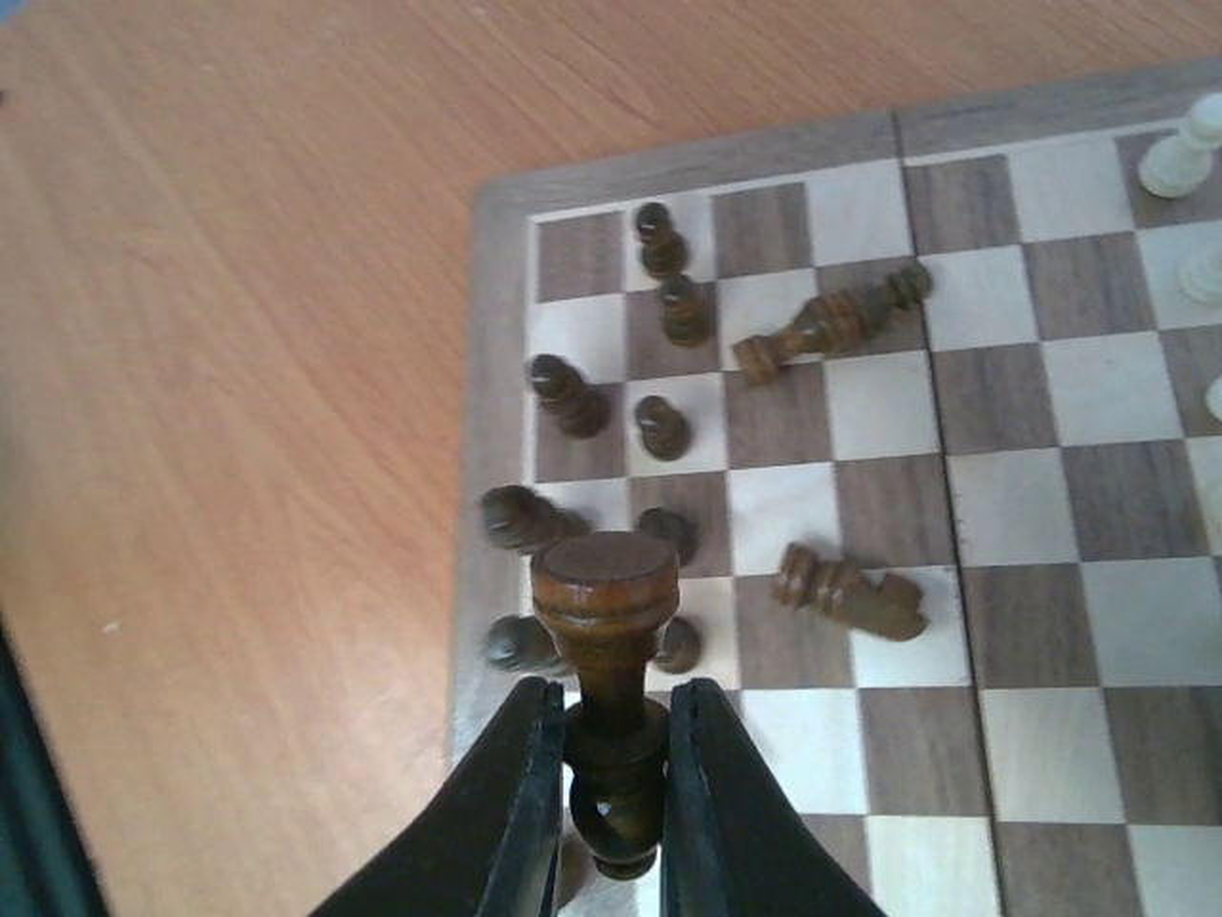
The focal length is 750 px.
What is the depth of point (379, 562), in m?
0.264
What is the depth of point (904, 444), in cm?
20.7
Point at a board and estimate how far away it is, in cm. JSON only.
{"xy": [1012, 453], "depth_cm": 20.0}
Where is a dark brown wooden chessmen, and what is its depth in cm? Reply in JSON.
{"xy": [604, 587], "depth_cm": 7.9}
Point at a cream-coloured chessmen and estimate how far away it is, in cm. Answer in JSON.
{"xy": [1177, 163], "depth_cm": 20.0}
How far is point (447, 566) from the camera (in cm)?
25.8
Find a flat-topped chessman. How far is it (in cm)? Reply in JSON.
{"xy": [842, 319], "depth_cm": 20.5}
